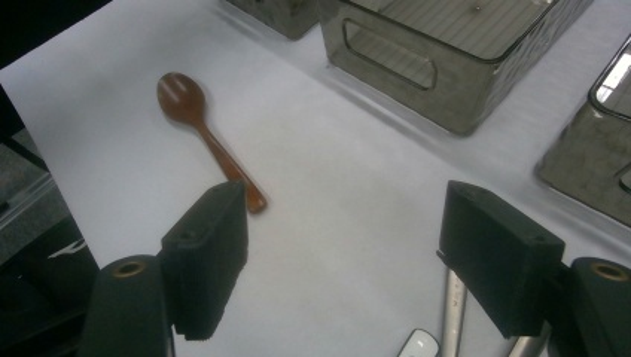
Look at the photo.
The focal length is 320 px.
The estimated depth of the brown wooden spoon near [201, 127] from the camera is 288 millimeters.
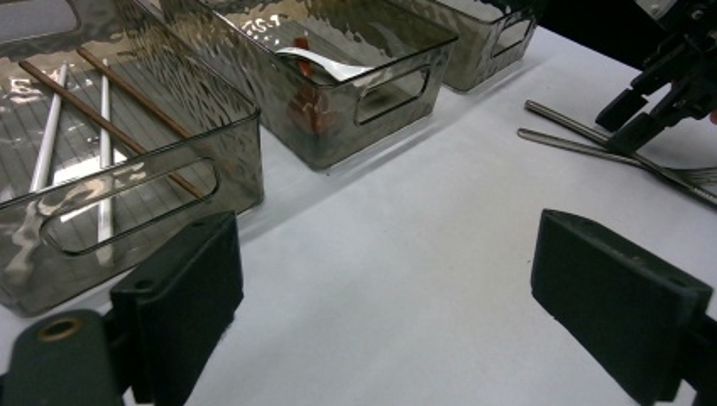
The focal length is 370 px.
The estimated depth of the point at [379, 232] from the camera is 259 millimeters.
